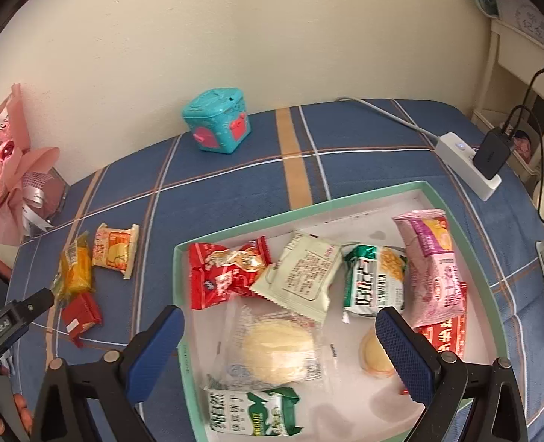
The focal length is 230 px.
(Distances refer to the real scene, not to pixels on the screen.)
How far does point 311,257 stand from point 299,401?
0.13 meters

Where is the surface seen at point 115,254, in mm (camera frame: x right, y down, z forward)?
(-201, 39, 245)

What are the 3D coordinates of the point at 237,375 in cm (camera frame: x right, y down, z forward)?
(-2.9, 12.1, 15.1)

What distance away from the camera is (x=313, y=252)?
20.6 centimetres

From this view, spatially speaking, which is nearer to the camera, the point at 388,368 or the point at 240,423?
the point at 240,423

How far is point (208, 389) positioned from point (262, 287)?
4.02 inches

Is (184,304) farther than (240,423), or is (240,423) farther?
(184,304)

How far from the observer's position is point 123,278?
255 millimetres

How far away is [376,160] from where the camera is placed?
288mm

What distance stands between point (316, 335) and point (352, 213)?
0.442 ft

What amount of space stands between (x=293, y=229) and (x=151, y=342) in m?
0.19

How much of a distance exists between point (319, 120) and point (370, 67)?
16.5 centimetres

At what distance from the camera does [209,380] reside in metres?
0.17

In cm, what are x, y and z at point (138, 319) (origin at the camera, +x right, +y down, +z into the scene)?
(-15.8, 11.1, 22.0)

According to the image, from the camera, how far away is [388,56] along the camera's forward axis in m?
0.32

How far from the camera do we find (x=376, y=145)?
1.004ft

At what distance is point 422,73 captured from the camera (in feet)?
1.09

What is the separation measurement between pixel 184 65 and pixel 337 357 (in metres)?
0.47

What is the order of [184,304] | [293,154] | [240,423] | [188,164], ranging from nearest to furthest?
[240,423], [184,304], [293,154], [188,164]

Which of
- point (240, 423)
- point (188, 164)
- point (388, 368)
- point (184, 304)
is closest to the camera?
point (240, 423)

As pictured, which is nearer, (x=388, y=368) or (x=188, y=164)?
(x=388, y=368)

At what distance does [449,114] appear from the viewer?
1.157 ft

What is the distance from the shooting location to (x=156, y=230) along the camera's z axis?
285 mm
